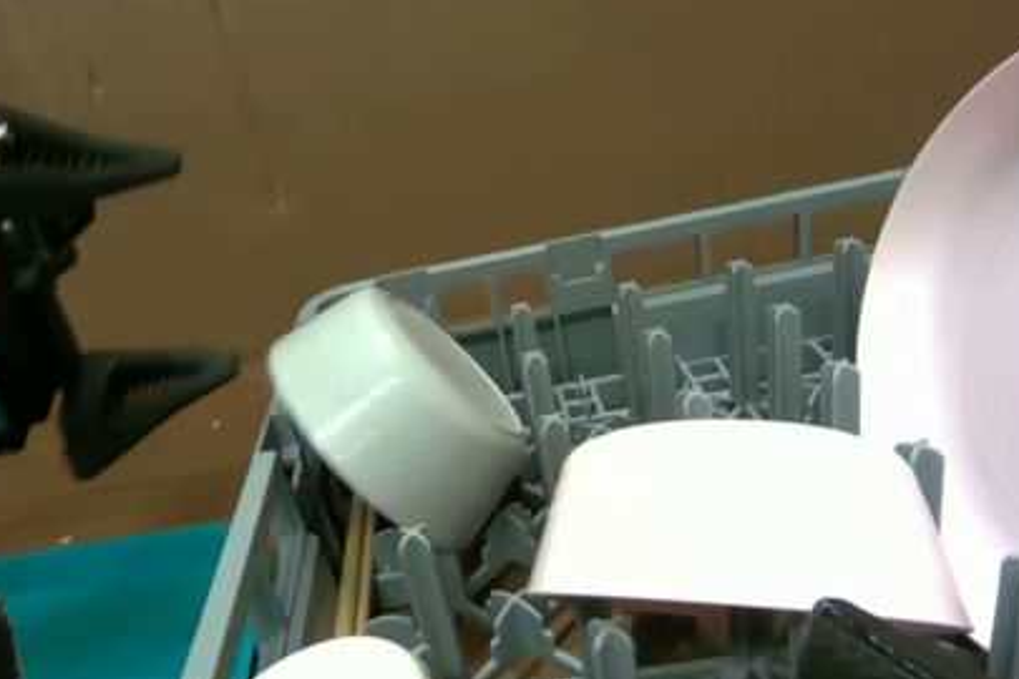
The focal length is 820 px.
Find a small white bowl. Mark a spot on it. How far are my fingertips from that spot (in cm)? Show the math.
Where the fingertips would meet: at (401, 641), depth ≈ 9.5 cm
Small white bowl: at (401, 411), depth ≈ 28.8 cm
Forward = object depth - fingertip depth = 28.8 - 9.5 = 19.3 cm
Right of the fingertips ≈ 0.0 cm
Down from the fingertips ≈ -1.0 cm
Distance = √(forward² + right² + down²) = √(19.3² + 0.0² + (-1.0)²) = 19.3 cm
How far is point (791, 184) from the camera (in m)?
0.571
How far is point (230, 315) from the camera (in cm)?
64.3
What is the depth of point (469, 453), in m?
0.296
